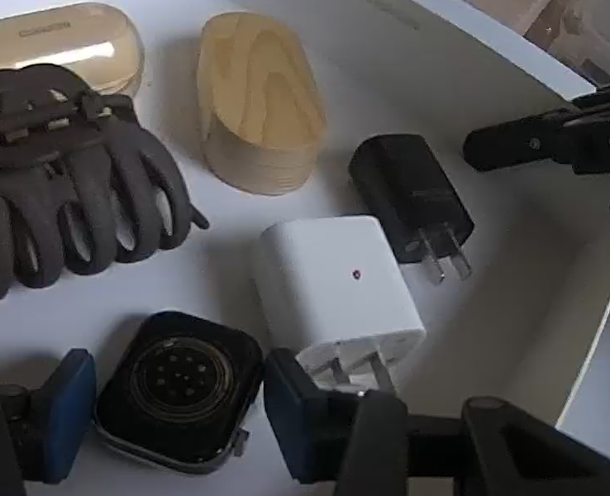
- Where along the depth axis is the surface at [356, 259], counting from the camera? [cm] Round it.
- 18 centimetres
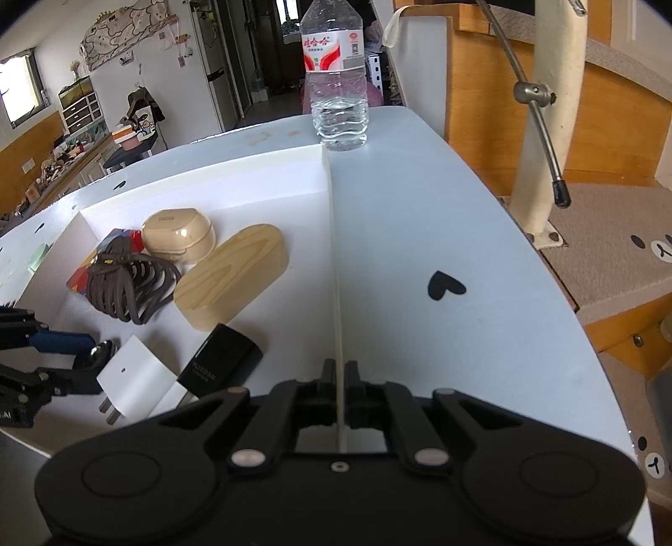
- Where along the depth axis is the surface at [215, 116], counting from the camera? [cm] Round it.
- 227 centimetres
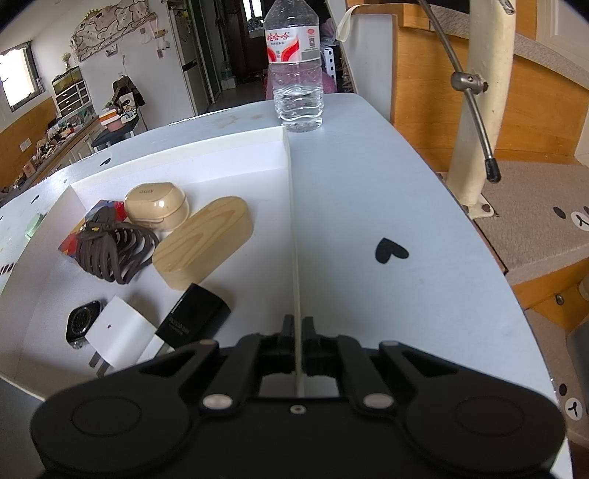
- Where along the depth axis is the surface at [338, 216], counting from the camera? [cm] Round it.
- 24 centimetres
